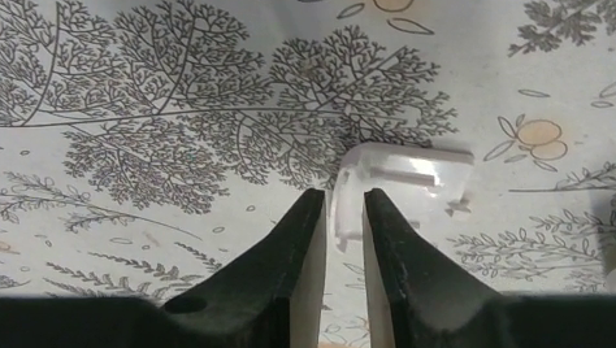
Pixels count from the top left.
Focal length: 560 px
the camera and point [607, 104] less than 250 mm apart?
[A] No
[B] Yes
B
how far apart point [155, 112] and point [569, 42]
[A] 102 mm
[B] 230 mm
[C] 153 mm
A
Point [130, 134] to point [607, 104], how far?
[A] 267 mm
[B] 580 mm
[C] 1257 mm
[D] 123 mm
D
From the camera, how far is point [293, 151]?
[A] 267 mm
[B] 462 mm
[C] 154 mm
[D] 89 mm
C
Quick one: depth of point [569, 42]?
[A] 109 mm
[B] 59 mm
A
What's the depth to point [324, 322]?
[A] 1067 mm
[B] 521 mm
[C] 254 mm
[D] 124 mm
C
